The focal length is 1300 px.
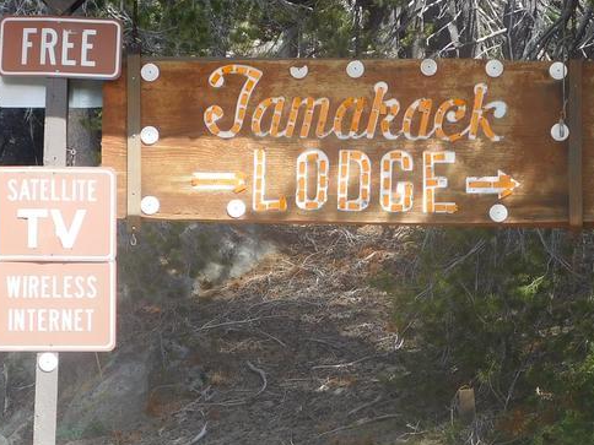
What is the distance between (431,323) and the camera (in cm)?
989

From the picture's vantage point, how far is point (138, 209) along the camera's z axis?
7.07 m

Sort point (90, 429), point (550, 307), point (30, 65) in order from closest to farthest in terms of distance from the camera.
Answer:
1. point (30, 65)
2. point (550, 307)
3. point (90, 429)

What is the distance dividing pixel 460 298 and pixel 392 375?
221 centimetres

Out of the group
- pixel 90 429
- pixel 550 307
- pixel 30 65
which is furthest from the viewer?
pixel 90 429

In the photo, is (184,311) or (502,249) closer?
(502,249)

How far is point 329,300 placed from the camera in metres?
14.2

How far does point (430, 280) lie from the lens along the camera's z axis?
973 centimetres

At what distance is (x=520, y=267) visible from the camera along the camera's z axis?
917 cm

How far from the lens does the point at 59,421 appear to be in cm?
1224

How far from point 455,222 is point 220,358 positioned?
6438 mm

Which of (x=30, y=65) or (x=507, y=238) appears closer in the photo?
(x=30, y=65)

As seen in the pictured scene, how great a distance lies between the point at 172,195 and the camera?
7098mm

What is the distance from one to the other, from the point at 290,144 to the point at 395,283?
364 cm

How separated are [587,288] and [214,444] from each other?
366 centimetres

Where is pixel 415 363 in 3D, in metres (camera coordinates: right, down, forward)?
(0.96, 1.15, 10.52)

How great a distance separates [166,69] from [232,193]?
0.78m

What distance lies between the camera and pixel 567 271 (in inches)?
368

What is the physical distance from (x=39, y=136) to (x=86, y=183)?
21.9 ft

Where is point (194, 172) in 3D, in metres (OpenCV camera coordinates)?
(-0.56, -0.27, 7.10)

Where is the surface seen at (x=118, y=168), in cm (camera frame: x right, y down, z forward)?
(-97, -29, 711)

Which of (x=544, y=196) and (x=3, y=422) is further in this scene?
(x=3, y=422)

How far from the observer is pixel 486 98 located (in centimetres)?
705
